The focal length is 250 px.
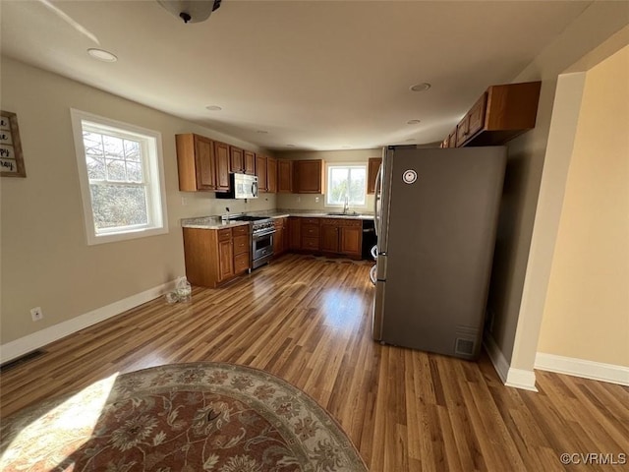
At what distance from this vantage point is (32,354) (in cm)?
217

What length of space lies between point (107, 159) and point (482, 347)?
14.1 ft

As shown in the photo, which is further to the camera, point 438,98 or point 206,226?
point 206,226

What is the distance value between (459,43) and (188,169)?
3.30 metres

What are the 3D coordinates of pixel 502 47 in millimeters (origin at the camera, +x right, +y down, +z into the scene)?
(1309, -1309, 1766)

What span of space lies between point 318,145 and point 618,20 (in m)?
4.45

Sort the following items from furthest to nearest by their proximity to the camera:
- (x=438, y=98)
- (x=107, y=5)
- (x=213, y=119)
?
(x=213, y=119)
(x=438, y=98)
(x=107, y=5)

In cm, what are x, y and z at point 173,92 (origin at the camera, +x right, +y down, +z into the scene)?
(-145, -147, 262)

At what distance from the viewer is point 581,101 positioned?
151 cm

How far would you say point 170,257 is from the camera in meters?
3.55

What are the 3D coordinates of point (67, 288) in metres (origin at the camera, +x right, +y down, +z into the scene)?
(-2.39, 0.51, 2.46)

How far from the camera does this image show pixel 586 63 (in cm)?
142

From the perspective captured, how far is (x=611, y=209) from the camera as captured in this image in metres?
1.76

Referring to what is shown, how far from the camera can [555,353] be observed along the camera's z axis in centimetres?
200

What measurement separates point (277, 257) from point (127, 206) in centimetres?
296

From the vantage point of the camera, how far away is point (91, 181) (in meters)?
2.64

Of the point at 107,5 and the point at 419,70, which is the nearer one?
the point at 107,5

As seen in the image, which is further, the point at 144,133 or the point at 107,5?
the point at 144,133

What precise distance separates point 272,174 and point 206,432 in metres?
4.94

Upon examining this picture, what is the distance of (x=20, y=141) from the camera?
2062 mm

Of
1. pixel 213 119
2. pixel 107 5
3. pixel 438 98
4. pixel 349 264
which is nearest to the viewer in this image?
pixel 107 5

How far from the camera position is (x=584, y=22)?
4.52 ft

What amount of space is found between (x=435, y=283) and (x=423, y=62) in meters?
1.76
